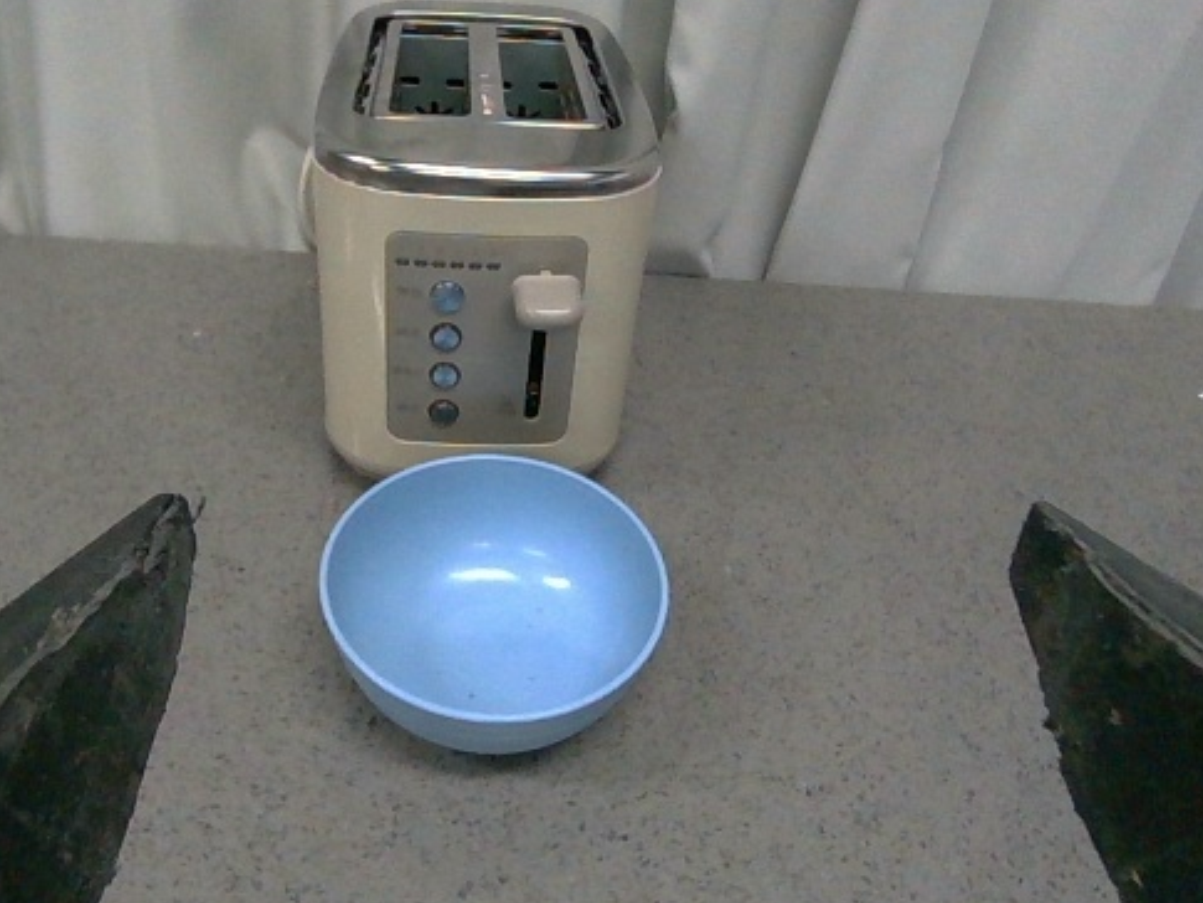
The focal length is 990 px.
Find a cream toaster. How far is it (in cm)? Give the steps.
Pixel: (484, 150)
Endpoints: (316, 239), (646, 239)
Span in pixels = 646 - 316 = 330 px
Physical span ≈ 14.4 cm
Distance = focal length * physical span / span in pixels = 990 * 14.4 / 330 = 43.2 cm
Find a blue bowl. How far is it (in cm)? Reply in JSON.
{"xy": [494, 589], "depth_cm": 44.4}
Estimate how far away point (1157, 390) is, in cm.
63.2
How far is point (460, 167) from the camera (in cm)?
39.8
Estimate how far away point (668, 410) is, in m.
0.578
